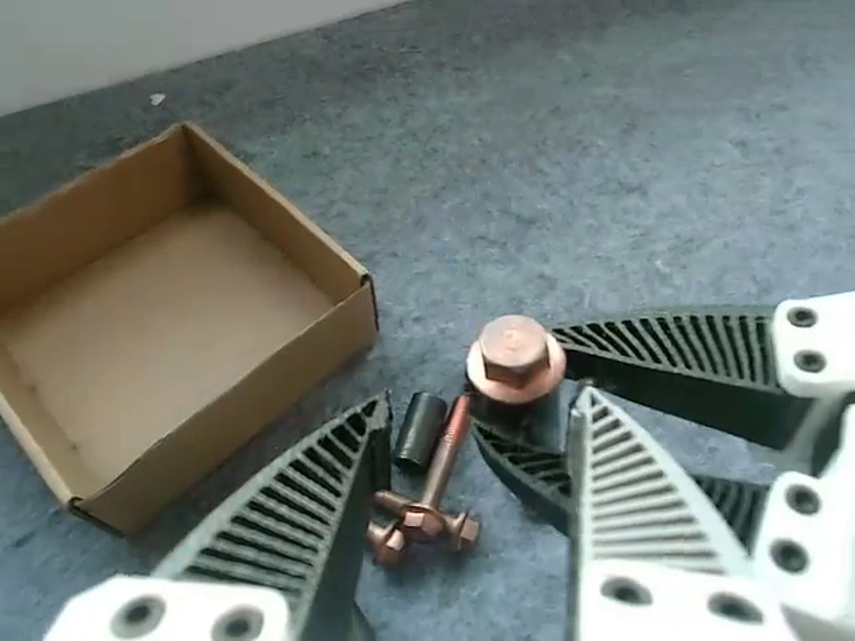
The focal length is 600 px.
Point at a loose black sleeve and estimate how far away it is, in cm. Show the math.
Pixel: (425, 428)
Edges: (405, 471), (434, 395)
Size in pixels = √((434 - 405)² + (471 - 395)²) = 81 px
True size ≈ 3.7 cm
Depth = focal length × true size / size in pixels = 600 × 3.7 / 81 = 27.4 cm
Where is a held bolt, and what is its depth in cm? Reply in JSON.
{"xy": [515, 358], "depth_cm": 12.3}
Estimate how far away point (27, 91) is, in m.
0.406
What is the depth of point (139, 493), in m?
0.242
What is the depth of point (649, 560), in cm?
8.7
